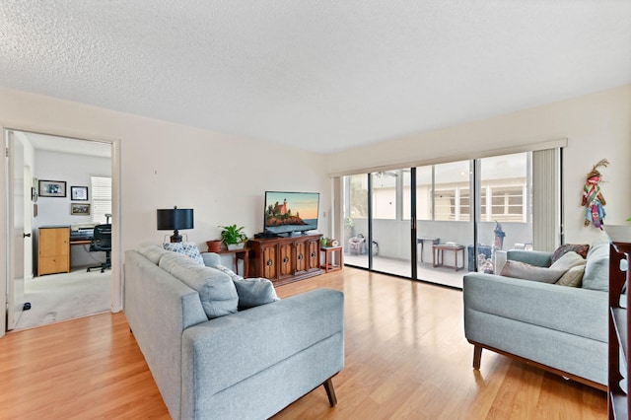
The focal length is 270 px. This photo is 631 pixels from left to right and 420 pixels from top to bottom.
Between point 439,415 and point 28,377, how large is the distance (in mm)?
2848

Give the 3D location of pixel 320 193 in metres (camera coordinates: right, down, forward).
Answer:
(0.11, -0.34, 5.59)

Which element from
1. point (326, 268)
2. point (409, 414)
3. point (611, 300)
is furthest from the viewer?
point (326, 268)

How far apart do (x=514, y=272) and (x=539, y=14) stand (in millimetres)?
1716

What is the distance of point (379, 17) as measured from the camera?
63.6 inches

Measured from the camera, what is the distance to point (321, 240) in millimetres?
5203

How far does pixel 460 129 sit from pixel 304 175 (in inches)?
109

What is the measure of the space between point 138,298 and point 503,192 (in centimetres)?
434

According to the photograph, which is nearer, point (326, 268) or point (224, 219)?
point (224, 219)

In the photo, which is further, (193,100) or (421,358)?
(193,100)

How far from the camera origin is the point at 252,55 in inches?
79.4

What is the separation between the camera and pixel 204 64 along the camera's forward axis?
215cm

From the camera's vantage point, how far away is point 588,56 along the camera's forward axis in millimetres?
2082

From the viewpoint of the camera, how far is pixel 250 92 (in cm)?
266

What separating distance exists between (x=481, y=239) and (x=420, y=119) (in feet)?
6.31

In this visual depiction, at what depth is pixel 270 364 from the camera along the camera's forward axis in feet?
4.42

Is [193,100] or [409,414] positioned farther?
[193,100]

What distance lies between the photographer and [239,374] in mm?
1233

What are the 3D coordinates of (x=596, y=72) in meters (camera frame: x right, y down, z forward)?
(2.46, -1.20, 2.33)

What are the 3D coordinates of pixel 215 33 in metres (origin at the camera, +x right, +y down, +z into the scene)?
(-0.66, -1.17, 1.76)

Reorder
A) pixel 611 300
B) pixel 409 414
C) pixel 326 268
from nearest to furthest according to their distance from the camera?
1. pixel 611 300
2. pixel 409 414
3. pixel 326 268

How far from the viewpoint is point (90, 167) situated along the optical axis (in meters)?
5.75

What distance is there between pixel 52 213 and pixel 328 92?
614 centimetres
